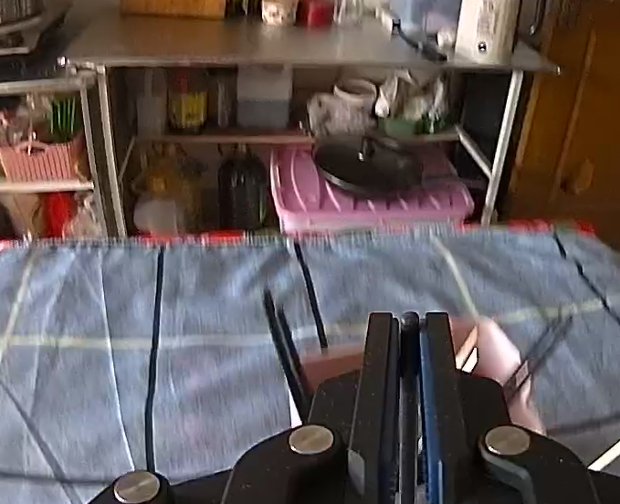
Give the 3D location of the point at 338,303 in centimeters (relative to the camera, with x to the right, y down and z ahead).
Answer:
(2.9, 5.4, 58.5)

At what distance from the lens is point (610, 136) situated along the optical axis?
1.540 metres

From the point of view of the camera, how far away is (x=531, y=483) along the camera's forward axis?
0.232 ft

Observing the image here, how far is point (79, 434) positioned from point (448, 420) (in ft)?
1.433

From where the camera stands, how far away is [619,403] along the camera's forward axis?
47.0 centimetres

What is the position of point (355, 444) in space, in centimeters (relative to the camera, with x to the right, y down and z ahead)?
(0.6, 3.0, 8.4)

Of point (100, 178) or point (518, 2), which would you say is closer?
point (518, 2)

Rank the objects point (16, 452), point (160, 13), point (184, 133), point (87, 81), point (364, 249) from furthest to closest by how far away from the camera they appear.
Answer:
point (184, 133) > point (160, 13) > point (87, 81) > point (364, 249) > point (16, 452)

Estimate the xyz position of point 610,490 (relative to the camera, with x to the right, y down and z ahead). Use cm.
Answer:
(4.3, 3.8, 7.1)

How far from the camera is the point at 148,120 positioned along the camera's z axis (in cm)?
154.1

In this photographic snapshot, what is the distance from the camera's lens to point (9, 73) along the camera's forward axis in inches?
43.68

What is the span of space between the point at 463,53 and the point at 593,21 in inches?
16.65

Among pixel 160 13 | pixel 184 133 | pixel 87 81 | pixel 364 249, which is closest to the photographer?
pixel 364 249

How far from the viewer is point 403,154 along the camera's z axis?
1528 mm

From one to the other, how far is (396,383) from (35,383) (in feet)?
1.565

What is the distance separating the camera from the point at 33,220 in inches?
60.99

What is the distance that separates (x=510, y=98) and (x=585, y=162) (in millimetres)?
465

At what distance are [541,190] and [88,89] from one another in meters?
1.320

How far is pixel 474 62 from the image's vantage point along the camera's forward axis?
1.211 meters

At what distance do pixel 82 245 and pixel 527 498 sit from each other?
64.6 cm

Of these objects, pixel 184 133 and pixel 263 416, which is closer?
pixel 263 416

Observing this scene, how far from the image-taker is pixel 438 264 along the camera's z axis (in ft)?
2.105

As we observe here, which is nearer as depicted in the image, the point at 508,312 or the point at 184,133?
the point at 508,312
